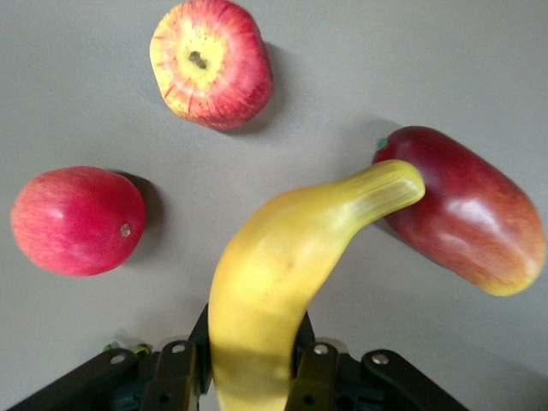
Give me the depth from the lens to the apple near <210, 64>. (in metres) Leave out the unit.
0.174
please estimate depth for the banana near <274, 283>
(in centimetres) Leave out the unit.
12.6
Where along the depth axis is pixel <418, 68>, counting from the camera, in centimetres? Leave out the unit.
21.8
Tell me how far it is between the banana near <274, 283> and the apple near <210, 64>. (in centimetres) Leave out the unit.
12.0
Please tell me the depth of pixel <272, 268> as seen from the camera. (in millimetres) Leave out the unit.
126
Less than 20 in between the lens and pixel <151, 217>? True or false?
True.
